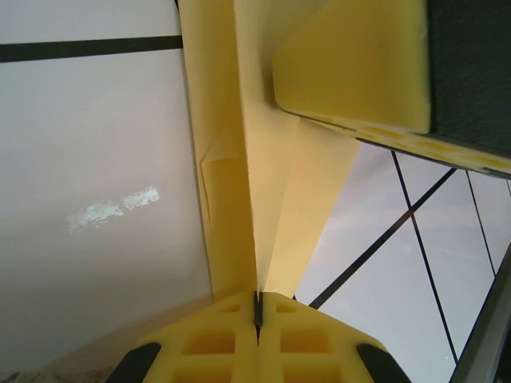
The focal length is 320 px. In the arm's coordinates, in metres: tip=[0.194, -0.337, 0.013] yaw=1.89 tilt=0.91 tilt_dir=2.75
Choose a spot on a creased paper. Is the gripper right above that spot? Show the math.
Creased paper: at (263, 183)
Where the gripper would land: (246, 305)
Error right in the image: about -0.003 m
Error up in the image: about 0.036 m
Image right, in the arm's axes = (cos(yaw), sin(yaw)) = (cos(1.89), sin(1.89)) = (-0.314, 0.949)
Image up, in the arm's axes = (-sin(yaw), cos(yaw)) = (-0.949, -0.314)
Move = error right * image right + error up * image up = -0.003 * (-0.314, 0.949) + 0.036 * (-0.949, -0.314) = (-0.033, -0.014) m
Target = tip + move = (0.194, -0.337) + (-0.033, -0.014) = (0.161, -0.351) m
Distance to move = sqrt((-0.033)^2 + (-0.014)^2) = 0.036 m
Lined up (within 0.02 m)? 0.036 >= 0.02, so no
